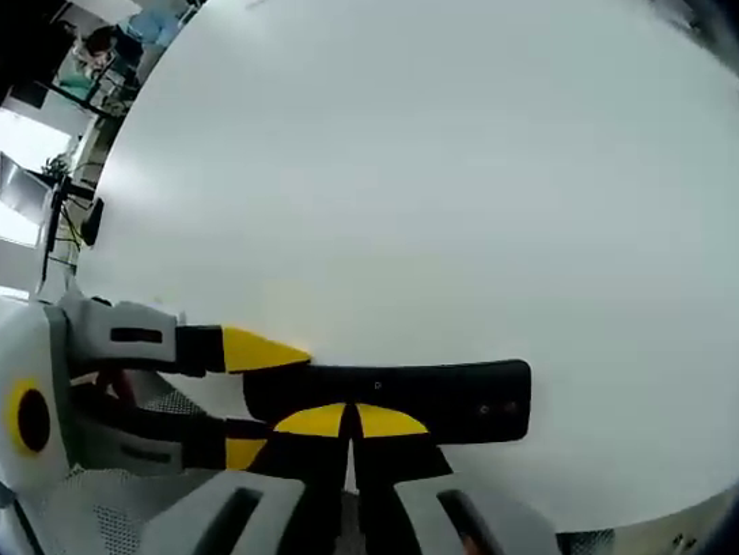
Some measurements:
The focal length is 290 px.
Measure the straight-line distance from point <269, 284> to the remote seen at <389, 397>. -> ~3.9 in
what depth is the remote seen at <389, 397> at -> ~4.8 in
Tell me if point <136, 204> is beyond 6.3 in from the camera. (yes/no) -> Yes
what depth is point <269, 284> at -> ~6.6 in
